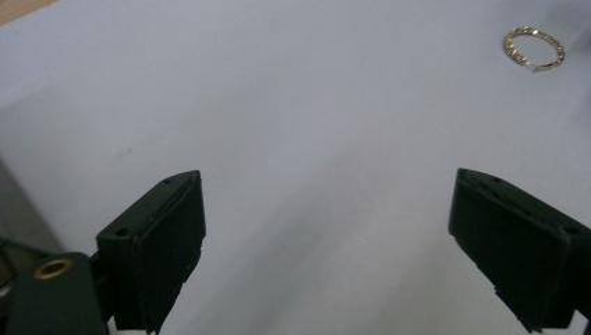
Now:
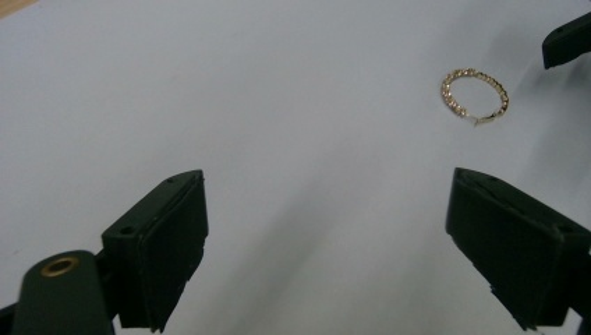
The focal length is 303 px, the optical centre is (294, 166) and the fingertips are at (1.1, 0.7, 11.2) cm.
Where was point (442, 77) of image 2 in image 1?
[504, 33]
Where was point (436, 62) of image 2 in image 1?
[498, 21]
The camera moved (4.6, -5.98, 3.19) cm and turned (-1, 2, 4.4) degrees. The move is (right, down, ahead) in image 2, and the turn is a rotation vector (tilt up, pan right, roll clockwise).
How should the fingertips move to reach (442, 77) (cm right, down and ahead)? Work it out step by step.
Match in image 1: (504, 33)
Lens distortion: small
With the camera's turn undone = (504, 33) rotated by (1, -2, -4.4) degrees = (480, 15)
Parallax in y = 15 - 77 = -62 px
Pixels from centre = 15 - 166 = -151 px
Depth = (focal length · move down - pixels from centre · move ahead) / parallax = (303 · (-5.98) - (-151) · 3.19) / (-62) = (-1811.94 - (-481.69)) / (-62) = -1330.25 / (-62) = 21.5 cm
Right of the camera = (x - centre x) · depth / focal length = (442 - 294) · 21.5 / 303 = 10.5 cm
Down from the camera = (y - centre y) · depth / focal length = (77 - 166) · 21.5 / 303 = -6.3 cm
Offset = (right, down, depth) - fingertips = (10.5, -6.3, 21.5) - (1.1, 0.7, 11.2) = (9.4, -7.0, 10.3) cm
Between the fingers? no
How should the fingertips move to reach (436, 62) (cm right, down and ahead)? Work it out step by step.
Match in image 1: (498, 21)
Lens distortion: small
With the camera's turn undone = (498, 21) rotated by (1, -2, -4.4) degrees = (473, 3)
Parallax in y = 3 - 62 = -59 px
Pixels from centre = 3 - 166 = -163 px
Depth = (focal length · move down - pixels from centre · move ahead) / parallax = (303 · (-5.98) - (-163) · 3.19) / (-59) = (-1811.94 - (-519.97)) / (-59) = -1291.97 / (-59) = 21.9 cm
Right of the camera ≈ 10.4 cm
Down from the camera ≈ -7.6 cm
Offset = (right, down, depth) - fingertips = (10.4, -7.6, 21.9) - (1.1, 0.7, 11.2) = (9.3, -8.3, 10.7) cm
Between the fingers? no
